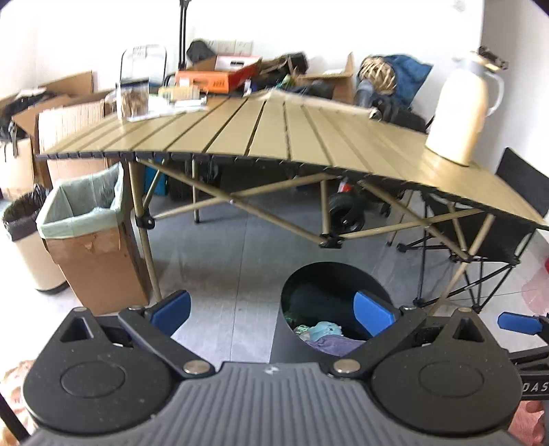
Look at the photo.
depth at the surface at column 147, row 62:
42.8 in
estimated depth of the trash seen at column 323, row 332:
22.5 in
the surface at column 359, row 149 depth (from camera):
17.0 in
